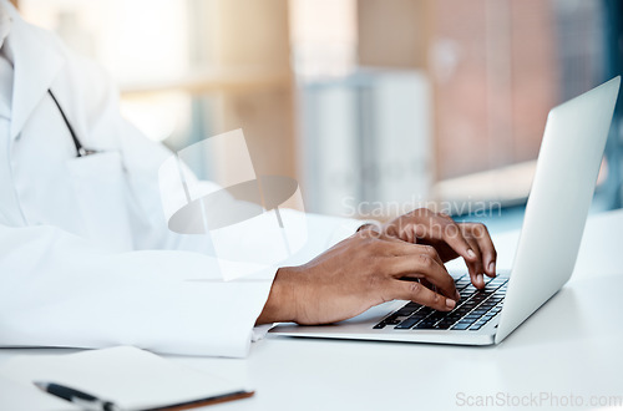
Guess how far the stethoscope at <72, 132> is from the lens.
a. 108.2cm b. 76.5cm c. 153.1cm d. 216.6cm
c
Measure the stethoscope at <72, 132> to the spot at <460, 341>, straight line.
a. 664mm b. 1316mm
a
